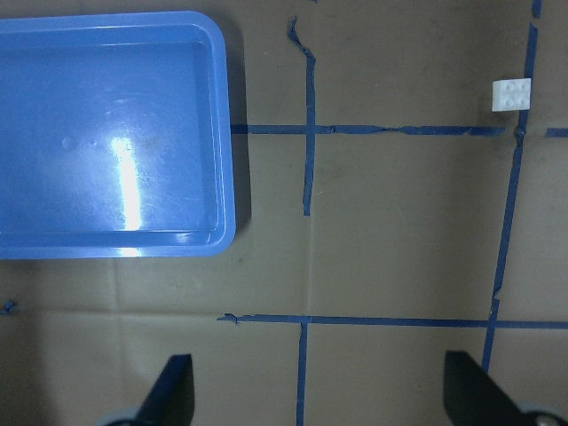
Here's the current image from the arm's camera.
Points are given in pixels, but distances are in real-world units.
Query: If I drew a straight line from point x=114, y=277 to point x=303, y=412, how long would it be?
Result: It comes to 31cm.
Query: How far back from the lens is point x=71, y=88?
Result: About 47cm.
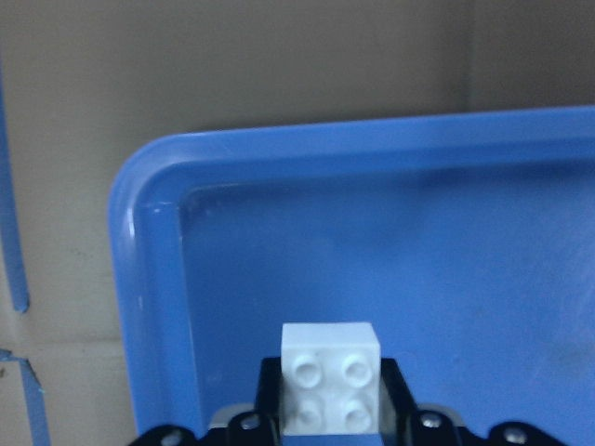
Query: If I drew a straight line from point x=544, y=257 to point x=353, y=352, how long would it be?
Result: It comes to 16cm.
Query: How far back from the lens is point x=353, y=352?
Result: About 14cm.
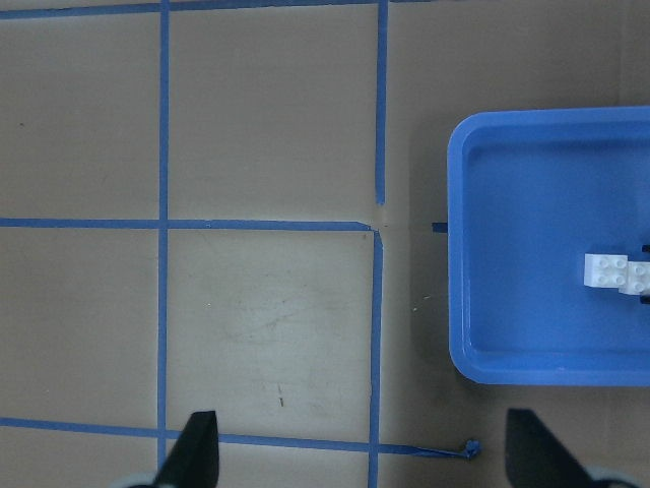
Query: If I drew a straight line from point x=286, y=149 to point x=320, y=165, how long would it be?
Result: It comes to 4cm.
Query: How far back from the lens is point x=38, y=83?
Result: About 54cm.
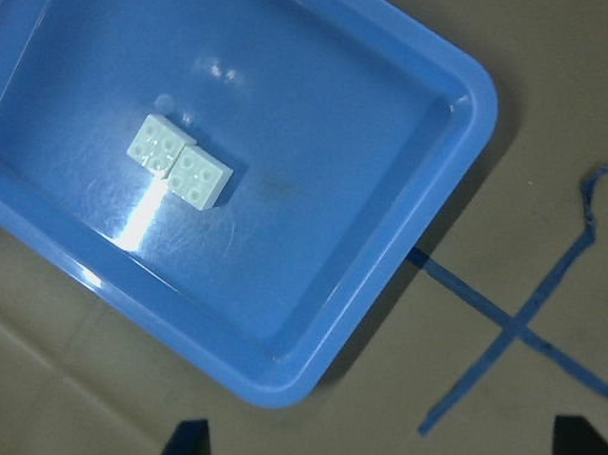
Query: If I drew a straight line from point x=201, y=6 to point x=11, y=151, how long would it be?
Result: It comes to 18cm.
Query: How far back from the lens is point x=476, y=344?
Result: About 37cm.
